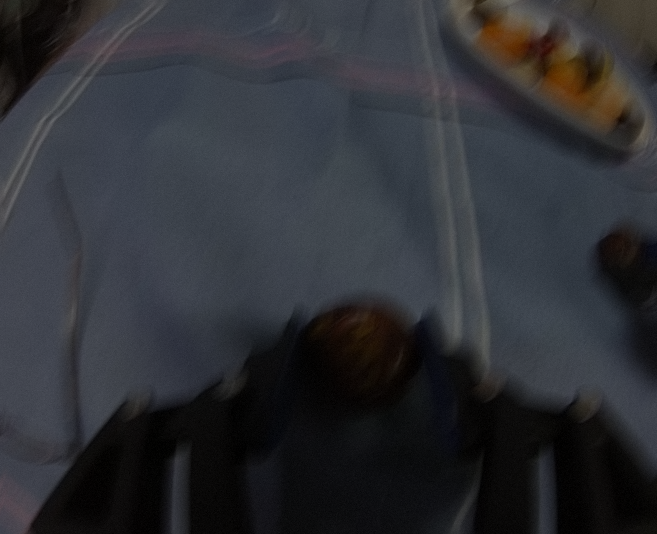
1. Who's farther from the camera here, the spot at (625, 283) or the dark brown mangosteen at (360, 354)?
spot at (625, 283)
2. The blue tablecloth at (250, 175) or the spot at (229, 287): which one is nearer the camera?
spot at (229, 287)
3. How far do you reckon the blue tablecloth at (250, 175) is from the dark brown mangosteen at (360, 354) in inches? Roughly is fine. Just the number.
4
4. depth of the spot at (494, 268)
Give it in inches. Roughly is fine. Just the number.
6
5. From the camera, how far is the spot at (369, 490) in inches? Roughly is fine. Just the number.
4
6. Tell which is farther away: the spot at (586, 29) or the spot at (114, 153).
spot at (586, 29)
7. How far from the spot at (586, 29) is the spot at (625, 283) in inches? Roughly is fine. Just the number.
21
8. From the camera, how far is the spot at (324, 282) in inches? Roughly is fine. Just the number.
6
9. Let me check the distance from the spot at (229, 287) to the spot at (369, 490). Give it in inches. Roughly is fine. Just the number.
4
